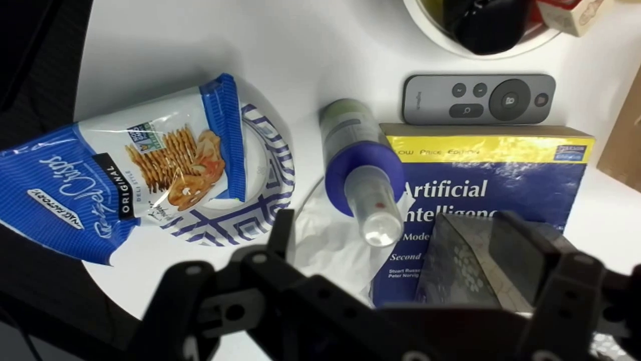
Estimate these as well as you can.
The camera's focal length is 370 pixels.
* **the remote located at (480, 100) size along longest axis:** 14 cm
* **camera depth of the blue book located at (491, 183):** 33 cm
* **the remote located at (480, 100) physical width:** 5 cm
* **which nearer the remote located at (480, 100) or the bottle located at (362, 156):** the bottle
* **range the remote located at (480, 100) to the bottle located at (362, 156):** 18 cm
